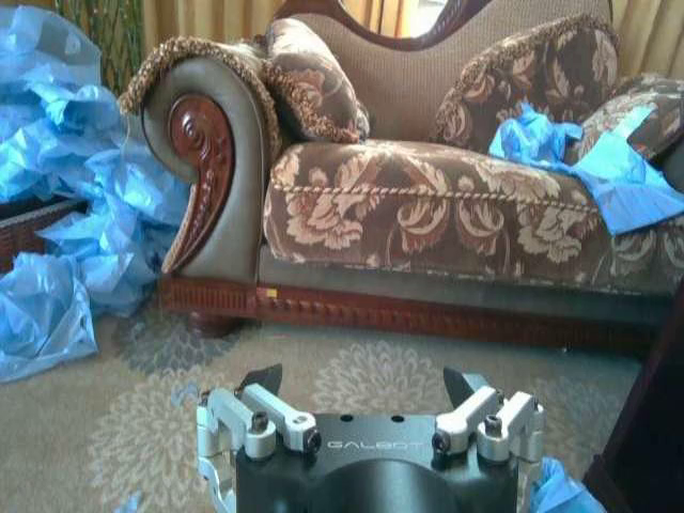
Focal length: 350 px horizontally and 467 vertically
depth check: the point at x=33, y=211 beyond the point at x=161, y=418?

yes

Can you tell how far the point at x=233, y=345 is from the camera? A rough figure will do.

1044 mm

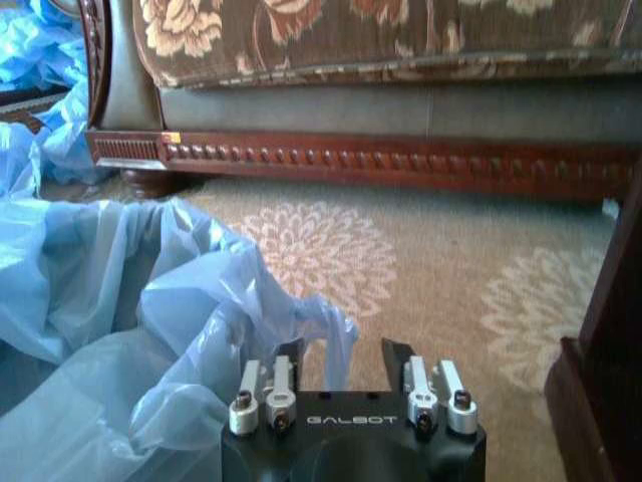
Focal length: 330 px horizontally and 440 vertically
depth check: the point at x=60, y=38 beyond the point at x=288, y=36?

yes

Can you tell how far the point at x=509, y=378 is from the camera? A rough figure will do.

453 mm

